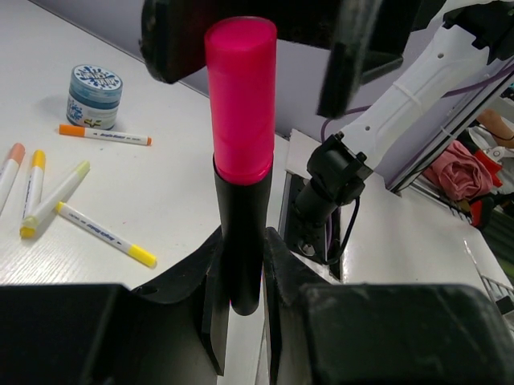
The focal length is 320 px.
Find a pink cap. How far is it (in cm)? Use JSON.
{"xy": [239, 43], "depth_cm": 6.5}
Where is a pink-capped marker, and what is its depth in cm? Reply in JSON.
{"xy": [10, 168], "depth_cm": 34.0}
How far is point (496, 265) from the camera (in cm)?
77.2
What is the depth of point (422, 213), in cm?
79.8
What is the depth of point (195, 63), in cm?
6.7
